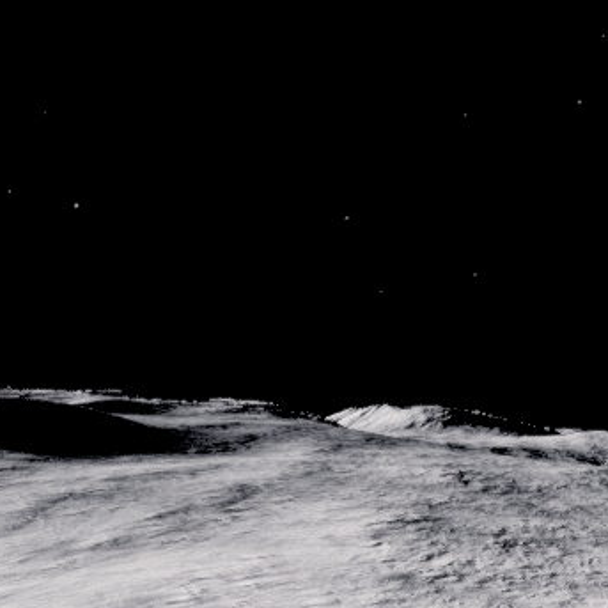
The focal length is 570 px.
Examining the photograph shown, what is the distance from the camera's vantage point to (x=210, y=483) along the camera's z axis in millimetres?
63282

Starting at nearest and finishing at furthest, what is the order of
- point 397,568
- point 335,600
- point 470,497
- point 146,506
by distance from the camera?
point 335,600 < point 397,568 < point 146,506 < point 470,497

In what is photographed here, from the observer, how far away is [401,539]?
37.9 metres

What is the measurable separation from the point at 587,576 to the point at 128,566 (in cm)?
2528

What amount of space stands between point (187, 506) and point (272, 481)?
16.5 metres

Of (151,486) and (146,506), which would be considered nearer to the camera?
(146,506)

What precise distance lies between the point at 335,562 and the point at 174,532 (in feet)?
50.7

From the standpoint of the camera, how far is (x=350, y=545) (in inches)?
1416

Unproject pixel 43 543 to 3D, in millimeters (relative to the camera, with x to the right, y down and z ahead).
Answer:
(-19150, 17845, 38395)

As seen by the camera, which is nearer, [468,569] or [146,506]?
[468,569]

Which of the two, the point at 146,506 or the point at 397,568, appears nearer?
the point at 397,568

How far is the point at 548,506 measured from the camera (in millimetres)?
55822

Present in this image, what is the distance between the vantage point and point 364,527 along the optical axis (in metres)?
42.5

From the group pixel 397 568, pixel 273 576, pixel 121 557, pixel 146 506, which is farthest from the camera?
pixel 146 506

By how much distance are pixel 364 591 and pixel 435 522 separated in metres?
23.5

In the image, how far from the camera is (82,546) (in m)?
37.0

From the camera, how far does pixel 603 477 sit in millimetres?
76475

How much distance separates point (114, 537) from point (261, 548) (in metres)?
12.2

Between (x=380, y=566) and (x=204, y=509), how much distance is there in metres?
23.9

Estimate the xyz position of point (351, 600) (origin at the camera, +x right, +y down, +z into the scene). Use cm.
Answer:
(199, 1268, 2242)

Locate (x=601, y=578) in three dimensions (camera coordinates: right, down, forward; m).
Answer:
(15.02, 14.20, 27.75)

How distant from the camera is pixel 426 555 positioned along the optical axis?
32818mm

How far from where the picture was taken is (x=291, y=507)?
50.3 meters
